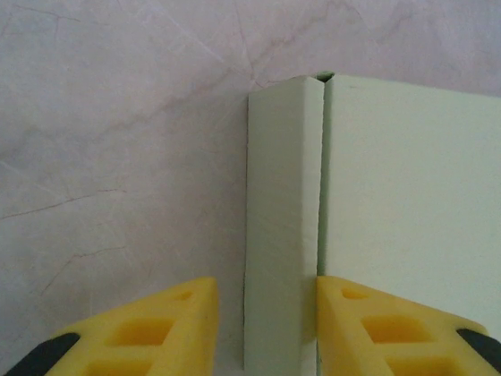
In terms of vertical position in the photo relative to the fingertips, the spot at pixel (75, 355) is further down.
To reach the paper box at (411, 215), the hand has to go right.
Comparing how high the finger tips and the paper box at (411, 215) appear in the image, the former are lower.
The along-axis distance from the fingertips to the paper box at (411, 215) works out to 28 millimeters.
